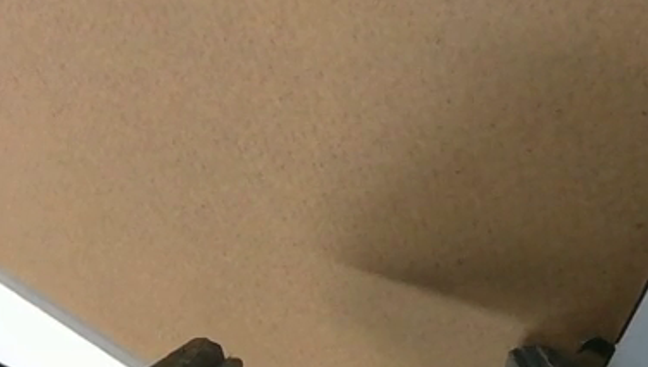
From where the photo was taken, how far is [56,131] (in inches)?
8.22

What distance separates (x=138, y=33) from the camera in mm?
170

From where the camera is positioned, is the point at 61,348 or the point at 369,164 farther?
the point at 61,348

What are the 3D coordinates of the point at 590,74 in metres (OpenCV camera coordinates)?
(0.040, -0.016, 0.112)

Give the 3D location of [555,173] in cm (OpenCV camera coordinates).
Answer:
(3.9, -0.2, 12.3)

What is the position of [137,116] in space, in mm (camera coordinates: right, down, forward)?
(-44, -15, 183)

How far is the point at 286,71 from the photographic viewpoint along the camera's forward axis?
0.148 metres

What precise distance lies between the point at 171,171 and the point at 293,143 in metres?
0.042

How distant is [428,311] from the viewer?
0.156 metres

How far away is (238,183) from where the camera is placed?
0.172 meters

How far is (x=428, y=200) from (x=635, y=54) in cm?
4.8

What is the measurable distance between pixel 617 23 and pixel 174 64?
95 mm

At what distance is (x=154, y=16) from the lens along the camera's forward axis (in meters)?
0.164

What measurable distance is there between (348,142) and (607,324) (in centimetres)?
6.0

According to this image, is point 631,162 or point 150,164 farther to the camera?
point 150,164

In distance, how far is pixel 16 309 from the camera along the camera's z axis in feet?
1.082

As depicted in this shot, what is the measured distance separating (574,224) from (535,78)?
27mm

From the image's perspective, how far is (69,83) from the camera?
0.636ft

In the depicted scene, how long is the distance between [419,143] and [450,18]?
0.025 meters

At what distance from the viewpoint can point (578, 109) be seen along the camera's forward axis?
11.6cm

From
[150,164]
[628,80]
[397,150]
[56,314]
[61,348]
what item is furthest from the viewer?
[61,348]

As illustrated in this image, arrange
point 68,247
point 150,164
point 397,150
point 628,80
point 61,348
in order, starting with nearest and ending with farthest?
point 628,80, point 397,150, point 150,164, point 68,247, point 61,348
